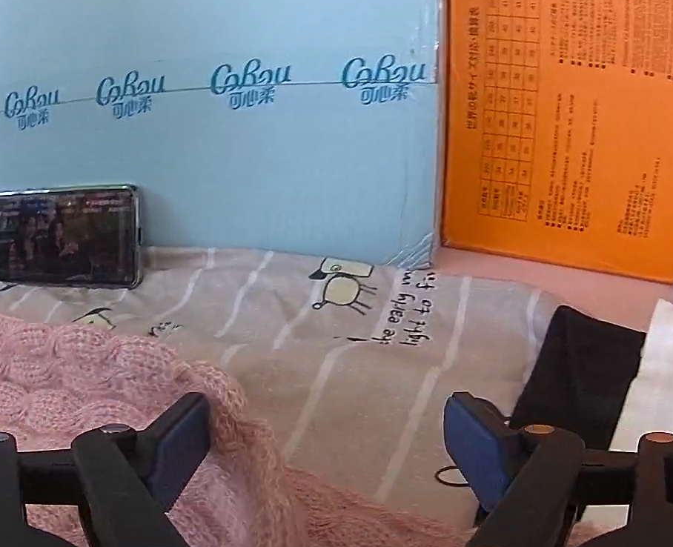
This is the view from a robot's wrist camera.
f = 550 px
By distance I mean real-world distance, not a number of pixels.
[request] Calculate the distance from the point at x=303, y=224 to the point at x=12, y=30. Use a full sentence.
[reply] Measured point to point, the point at x=303, y=224 and the point at x=12, y=30 are 0.267 meters apart.
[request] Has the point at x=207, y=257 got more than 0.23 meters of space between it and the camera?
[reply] yes
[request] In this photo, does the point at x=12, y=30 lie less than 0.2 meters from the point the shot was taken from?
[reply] no
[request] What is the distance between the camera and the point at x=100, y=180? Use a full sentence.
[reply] The point at x=100, y=180 sits 0.380 meters from the camera.
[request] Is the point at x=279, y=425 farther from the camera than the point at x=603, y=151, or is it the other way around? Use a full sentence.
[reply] Comparing the point at x=279, y=425 with the point at x=603, y=151, the object at greater depth is the point at x=603, y=151.
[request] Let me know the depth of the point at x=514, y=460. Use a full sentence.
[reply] The distance between the lens and the point at x=514, y=460 is 0.095 meters.
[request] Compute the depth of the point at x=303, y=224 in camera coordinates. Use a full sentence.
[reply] The camera sees the point at x=303, y=224 at a depth of 0.387 meters.
